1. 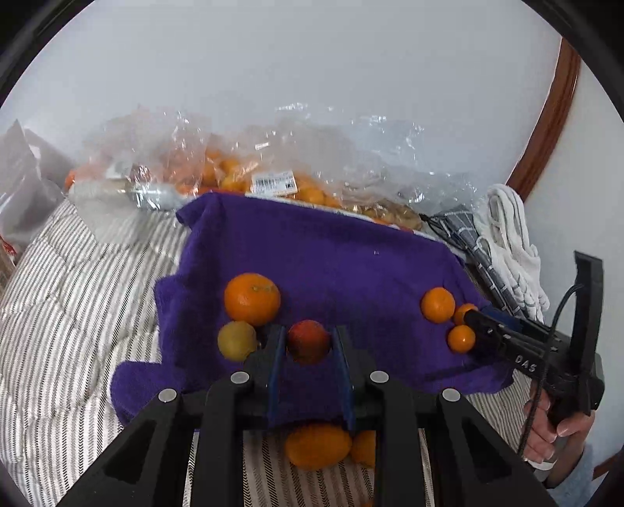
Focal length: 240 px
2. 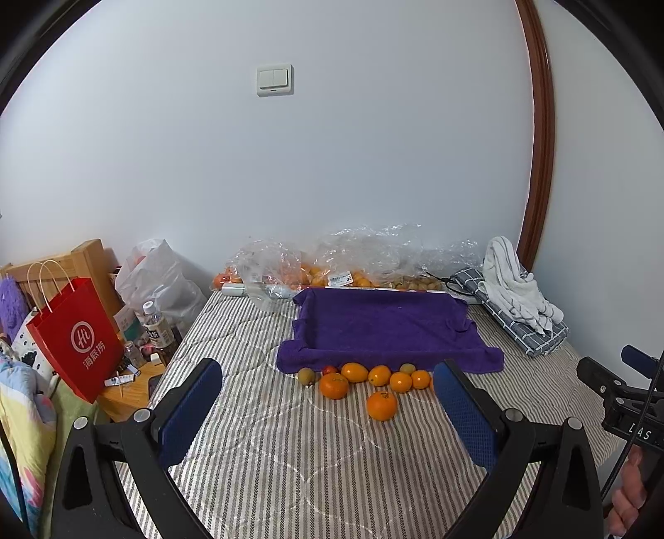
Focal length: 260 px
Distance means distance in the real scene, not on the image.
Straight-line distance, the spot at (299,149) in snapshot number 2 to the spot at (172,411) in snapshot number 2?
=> roughly 62 cm
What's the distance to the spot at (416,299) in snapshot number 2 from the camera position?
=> 56 cm or so.
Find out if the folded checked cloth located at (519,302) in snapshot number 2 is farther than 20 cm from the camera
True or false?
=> true
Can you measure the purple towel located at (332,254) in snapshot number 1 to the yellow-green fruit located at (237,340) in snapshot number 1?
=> Roughly 16 cm.
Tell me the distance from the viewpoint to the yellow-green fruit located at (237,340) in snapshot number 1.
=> Estimated at 14 cm.
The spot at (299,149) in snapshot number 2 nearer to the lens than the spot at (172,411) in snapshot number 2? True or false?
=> false
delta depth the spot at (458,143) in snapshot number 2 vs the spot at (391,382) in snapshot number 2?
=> Approximately 20 cm.
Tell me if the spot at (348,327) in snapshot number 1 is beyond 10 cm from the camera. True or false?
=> true
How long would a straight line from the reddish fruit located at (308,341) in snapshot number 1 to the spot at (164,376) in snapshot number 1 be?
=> Looks like 8 cm.
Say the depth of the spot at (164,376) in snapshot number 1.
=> Close to 9 cm.
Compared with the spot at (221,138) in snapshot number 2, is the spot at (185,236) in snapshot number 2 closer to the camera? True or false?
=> false
